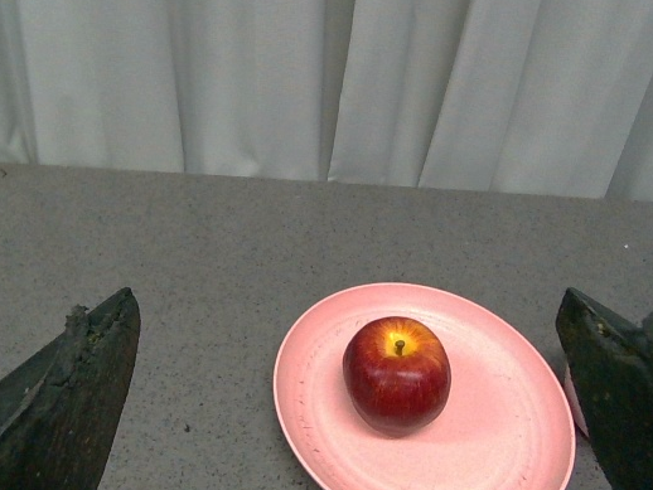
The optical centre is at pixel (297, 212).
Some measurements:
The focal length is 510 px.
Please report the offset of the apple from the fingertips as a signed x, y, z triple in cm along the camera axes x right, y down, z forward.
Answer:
[5.8, 9.1, 24.2]
